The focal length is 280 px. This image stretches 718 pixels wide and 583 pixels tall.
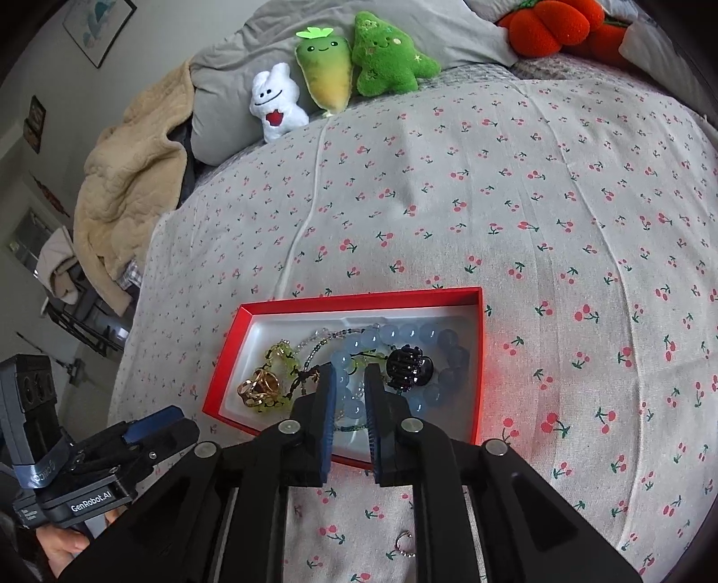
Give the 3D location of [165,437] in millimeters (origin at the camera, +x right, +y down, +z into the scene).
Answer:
(-122, 88, 135)

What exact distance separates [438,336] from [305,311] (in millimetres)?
94

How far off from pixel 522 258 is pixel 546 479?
0.15 meters

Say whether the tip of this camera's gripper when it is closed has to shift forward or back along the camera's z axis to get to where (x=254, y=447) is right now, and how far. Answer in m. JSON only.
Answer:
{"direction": "back", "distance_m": 0.061}

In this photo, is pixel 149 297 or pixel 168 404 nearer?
pixel 168 404

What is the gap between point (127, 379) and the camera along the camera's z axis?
38.4cm

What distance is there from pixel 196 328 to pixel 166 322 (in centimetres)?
11.8

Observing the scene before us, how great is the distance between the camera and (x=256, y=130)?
59.2 centimetres

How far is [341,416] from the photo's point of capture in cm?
14.6

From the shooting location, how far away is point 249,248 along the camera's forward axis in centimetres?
33.8

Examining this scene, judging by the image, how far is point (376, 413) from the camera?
0.09 metres

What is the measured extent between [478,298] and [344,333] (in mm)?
81

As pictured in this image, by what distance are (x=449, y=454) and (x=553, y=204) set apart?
0.23 metres

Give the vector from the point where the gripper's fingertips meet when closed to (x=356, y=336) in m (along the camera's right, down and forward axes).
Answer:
(0.002, -0.017, 0.035)

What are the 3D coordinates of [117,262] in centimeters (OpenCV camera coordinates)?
(-96.2, -17.0, 82.1)

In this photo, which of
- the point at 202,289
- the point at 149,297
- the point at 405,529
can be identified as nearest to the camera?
the point at 405,529

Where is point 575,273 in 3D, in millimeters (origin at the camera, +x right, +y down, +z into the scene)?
(157, -21, 146)

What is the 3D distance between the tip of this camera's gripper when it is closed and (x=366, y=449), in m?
0.04

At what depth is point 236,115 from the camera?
0.56 metres

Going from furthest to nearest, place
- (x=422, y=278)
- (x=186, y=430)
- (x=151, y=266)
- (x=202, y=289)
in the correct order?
1. (x=151, y=266)
2. (x=202, y=289)
3. (x=422, y=278)
4. (x=186, y=430)

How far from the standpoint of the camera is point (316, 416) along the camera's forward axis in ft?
0.27

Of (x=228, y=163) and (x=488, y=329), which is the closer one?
(x=488, y=329)

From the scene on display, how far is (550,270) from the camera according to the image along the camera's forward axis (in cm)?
15.7

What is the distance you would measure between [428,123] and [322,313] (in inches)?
10.24

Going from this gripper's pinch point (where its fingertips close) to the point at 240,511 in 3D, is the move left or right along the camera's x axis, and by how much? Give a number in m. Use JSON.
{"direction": "left", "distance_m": 0.026}

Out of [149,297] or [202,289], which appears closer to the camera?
[202,289]

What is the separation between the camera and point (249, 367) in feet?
0.66
